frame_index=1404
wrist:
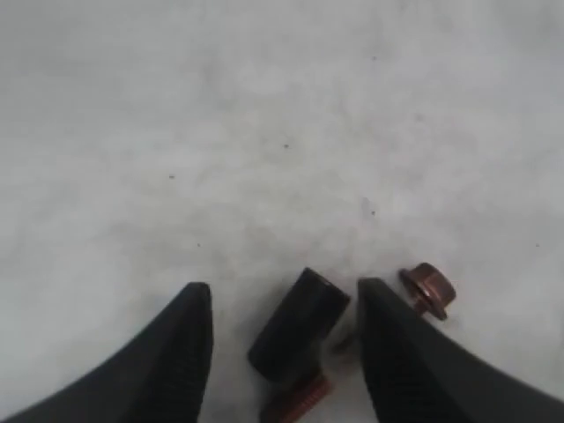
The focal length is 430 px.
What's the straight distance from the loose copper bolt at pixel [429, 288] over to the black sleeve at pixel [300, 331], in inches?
About 1.7 in.

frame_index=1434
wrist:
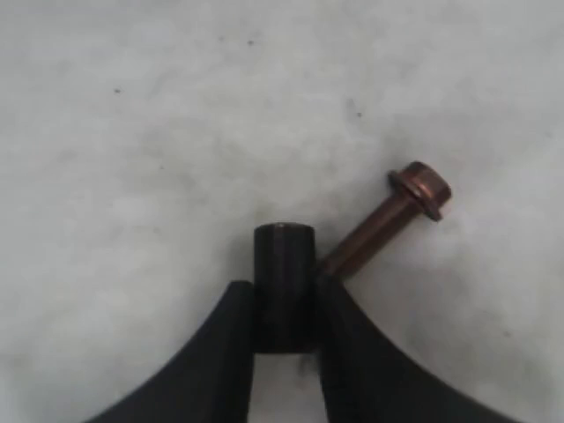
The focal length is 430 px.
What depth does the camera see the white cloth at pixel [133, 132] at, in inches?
Close to 5.1 in.

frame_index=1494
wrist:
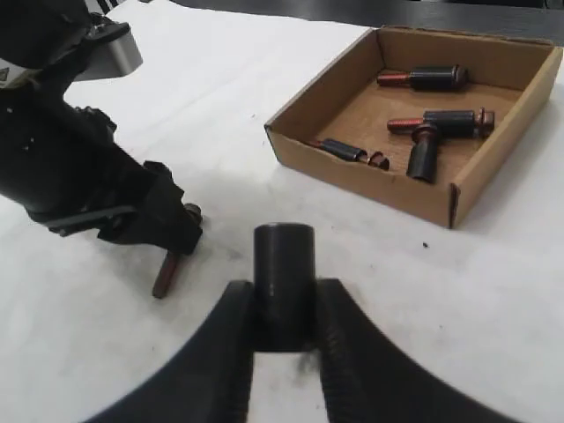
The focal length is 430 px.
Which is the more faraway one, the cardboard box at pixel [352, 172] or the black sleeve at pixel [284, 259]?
Probably the cardboard box.

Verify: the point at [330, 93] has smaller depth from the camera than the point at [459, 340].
no

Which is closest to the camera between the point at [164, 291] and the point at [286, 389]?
That's the point at [286, 389].

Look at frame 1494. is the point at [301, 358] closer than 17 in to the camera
yes

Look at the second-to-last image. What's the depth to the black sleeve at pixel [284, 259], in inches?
4.5 in or so.

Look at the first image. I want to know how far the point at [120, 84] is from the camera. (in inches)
5.8 in from the camera.

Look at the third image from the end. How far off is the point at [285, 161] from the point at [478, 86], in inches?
roughly 3.1 in

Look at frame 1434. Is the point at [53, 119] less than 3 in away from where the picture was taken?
no

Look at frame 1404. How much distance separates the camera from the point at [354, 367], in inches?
The depth is 5.9 in.

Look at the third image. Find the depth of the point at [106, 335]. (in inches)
Its depth is about 11.2 in.

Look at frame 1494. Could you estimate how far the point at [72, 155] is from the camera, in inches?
Depth: 9.3 in.

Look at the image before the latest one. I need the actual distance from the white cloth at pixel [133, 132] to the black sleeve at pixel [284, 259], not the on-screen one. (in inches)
Roughly 2.3 in.

